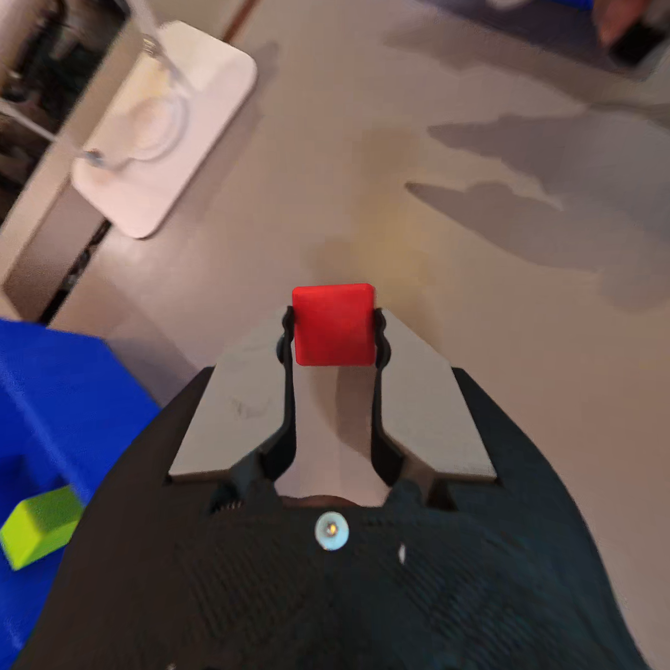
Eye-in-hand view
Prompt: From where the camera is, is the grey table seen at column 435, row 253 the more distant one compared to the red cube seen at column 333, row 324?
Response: yes

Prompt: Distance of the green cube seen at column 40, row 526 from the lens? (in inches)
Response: Depth: 9.8in.

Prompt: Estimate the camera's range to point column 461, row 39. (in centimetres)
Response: Point column 461, row 39 sits about 23.2cm away.

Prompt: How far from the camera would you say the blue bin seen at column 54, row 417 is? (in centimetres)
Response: It's about 18.8cm away.

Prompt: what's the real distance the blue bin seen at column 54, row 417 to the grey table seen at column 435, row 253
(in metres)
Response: About 0.292m, straight-line.

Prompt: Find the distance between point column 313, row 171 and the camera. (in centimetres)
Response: It's 25.8cm away.

